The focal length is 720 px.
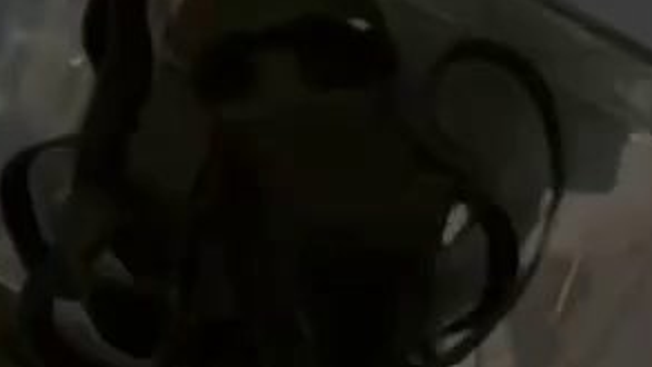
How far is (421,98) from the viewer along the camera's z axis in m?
0.204

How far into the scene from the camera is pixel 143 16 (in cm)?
19.9

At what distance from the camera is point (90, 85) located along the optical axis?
22.4 cm

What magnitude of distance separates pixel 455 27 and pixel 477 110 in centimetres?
2.3

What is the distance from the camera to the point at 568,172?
207 mm

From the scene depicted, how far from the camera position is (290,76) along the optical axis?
0.581 feet

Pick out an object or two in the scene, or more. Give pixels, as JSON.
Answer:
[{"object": "black rubber band", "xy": [112, 94]}]

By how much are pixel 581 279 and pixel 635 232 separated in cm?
2.0

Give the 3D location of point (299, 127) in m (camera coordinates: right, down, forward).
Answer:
(-0.006, -0.012, 0.167)

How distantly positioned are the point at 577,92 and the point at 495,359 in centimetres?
8.3

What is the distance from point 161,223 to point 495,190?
0.309 feet

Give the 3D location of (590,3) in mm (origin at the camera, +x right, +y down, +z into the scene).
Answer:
(70, -47, 199)

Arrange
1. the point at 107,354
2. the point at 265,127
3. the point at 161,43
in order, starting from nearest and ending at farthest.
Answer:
1. the point at 265,127
2. the point at 161,43
3. the point at 107,354

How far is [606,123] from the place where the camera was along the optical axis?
20.4 cm

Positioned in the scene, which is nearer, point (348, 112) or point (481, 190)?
point (348, 112)

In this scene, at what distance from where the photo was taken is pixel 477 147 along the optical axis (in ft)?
0.683

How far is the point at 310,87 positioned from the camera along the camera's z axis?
17.7cm

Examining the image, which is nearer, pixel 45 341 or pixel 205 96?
pixel 205 96
